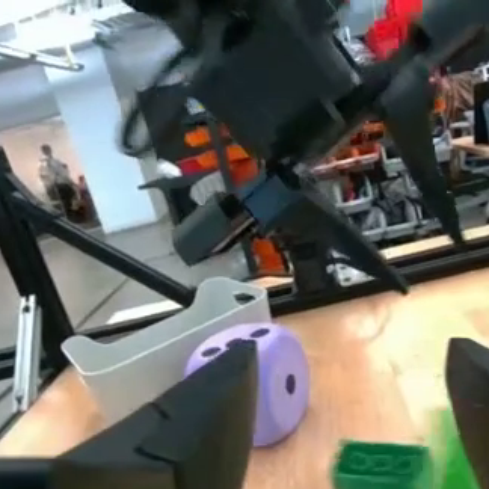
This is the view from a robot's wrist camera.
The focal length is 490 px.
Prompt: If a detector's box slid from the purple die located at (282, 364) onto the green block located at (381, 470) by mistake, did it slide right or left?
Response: right

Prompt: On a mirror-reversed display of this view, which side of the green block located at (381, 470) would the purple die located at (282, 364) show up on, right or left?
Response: right

